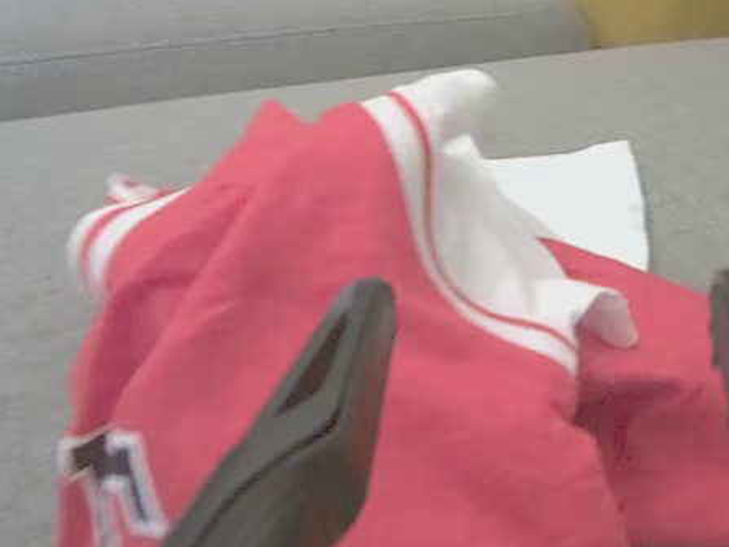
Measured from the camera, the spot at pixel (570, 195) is 318 millimeters away.
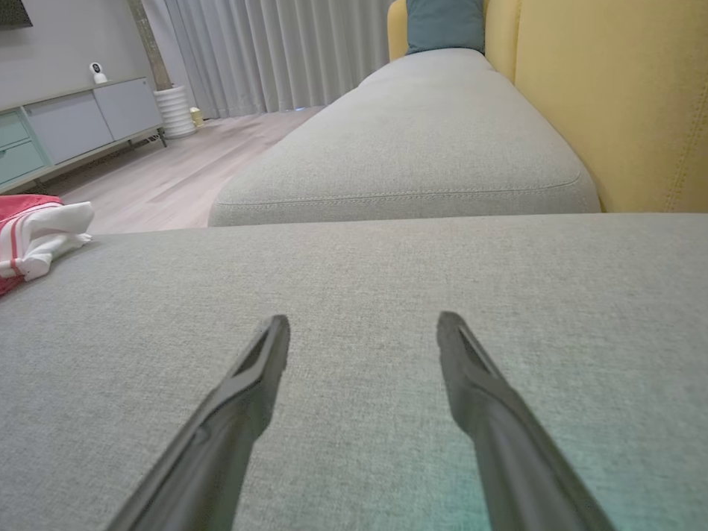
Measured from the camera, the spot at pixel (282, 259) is 268 millimeters away.
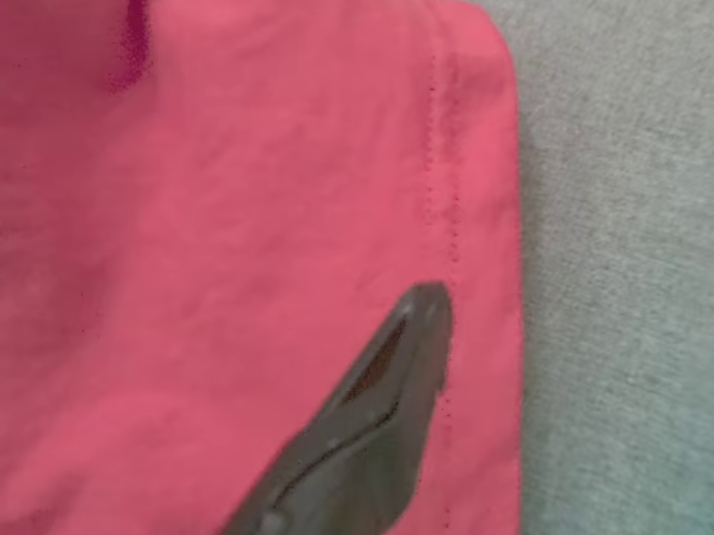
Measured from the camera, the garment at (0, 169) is 164 millimeters away.
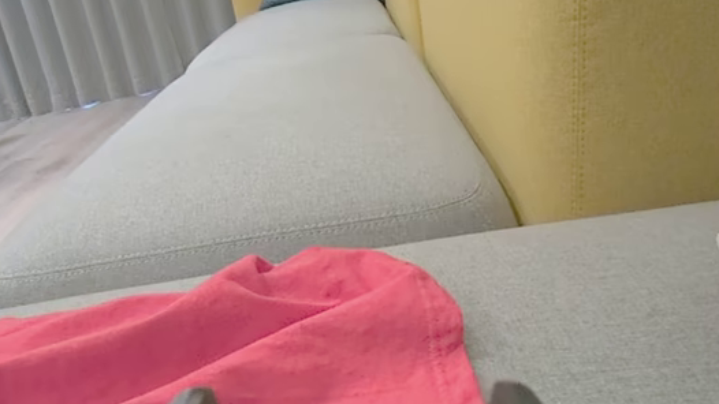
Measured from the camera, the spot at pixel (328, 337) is 297 millimeters away.
